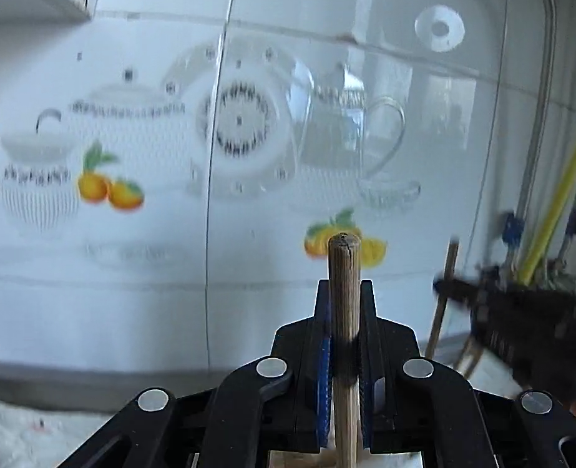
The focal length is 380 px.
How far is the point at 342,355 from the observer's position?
97 mm

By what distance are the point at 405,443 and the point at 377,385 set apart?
14mm

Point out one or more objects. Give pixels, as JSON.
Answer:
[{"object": "wooden stick", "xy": [346, 390]}, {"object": "white quilted mat", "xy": [25, 446]}]

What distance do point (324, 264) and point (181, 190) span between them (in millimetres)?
169

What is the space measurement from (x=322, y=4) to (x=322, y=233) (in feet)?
0.752

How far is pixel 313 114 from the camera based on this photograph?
1.157ft

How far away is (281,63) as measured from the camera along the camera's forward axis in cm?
32.7

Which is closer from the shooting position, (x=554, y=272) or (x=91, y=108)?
(x=91, y=108)

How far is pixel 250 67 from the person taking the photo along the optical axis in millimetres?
321

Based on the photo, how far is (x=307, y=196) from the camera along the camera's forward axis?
380 mm

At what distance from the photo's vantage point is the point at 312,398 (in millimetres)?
73

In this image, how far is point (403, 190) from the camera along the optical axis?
1.341 ft

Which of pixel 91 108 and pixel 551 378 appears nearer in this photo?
pixel 551 378

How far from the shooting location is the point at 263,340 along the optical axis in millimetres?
423

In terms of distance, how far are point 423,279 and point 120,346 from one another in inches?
14.49

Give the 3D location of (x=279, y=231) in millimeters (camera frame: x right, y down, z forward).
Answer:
(-8, -3, 384)

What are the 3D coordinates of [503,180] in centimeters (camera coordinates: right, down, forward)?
(28.5, -6.8, 44.9)

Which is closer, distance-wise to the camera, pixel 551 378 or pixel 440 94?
pixel 551 378
